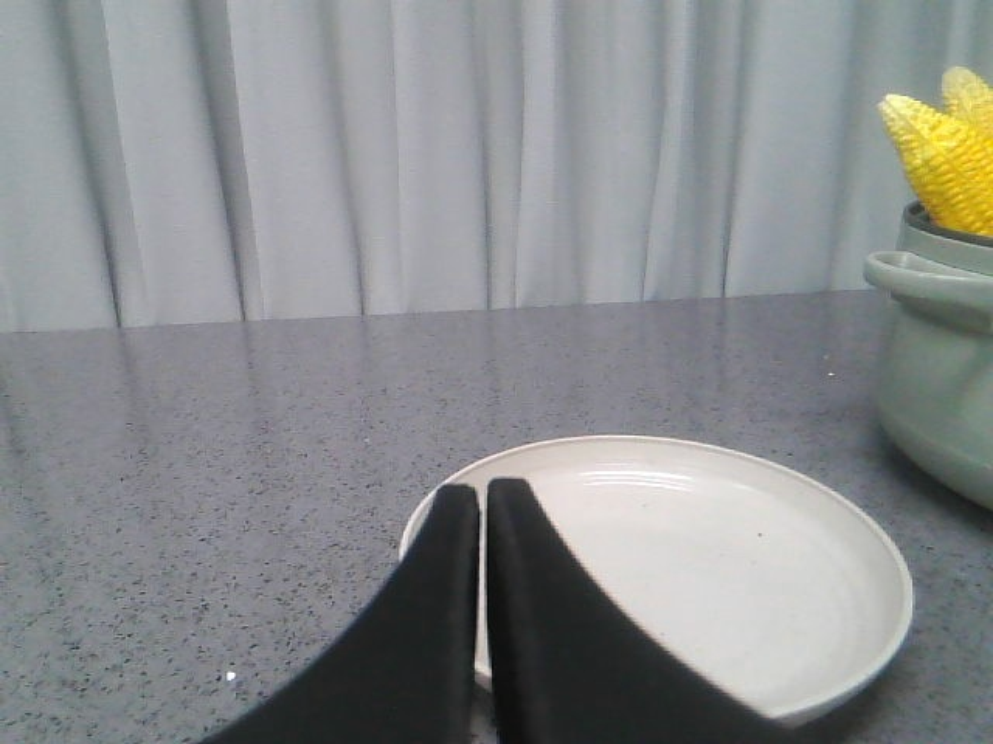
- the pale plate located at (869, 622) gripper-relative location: 14.3 cm right; 12.4 cm down; 11.8 cm forward
